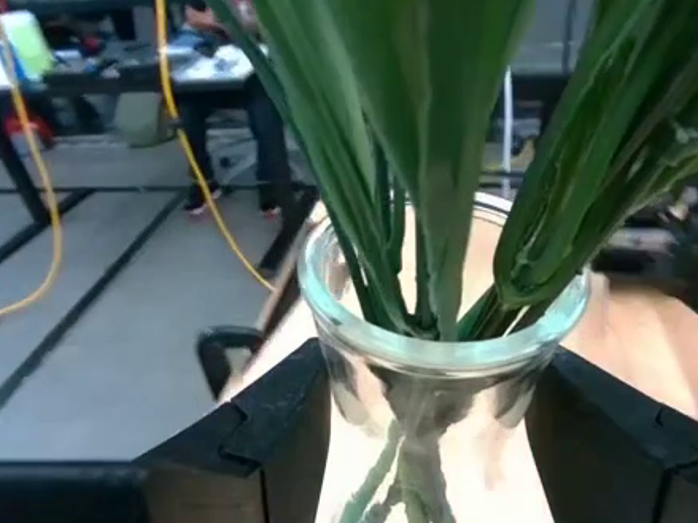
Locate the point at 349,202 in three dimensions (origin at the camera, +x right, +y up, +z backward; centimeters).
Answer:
(0.0, 0.8, -7.4)

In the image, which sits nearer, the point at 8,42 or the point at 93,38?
the point at 8,42

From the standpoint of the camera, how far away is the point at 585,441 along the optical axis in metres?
0.074

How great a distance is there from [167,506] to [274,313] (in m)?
0.528

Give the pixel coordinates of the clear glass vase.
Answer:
(445, 340)

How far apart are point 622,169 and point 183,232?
7.882 feet

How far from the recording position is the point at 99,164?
2953mm

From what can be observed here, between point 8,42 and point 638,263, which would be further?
point 8,42

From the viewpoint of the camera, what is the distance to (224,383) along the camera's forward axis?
51.6 cm

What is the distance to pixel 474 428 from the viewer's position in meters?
0.086

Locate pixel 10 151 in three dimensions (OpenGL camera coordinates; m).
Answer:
(-1.500, 0.485, -2.316)

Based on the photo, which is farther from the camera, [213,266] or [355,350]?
[213,266]

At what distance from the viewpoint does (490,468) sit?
0.317 ft

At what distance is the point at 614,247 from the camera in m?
0.304

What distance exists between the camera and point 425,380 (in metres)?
0.076

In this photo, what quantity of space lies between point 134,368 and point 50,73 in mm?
1003

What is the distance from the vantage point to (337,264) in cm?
9.0

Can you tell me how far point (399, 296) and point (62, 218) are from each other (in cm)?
284.9
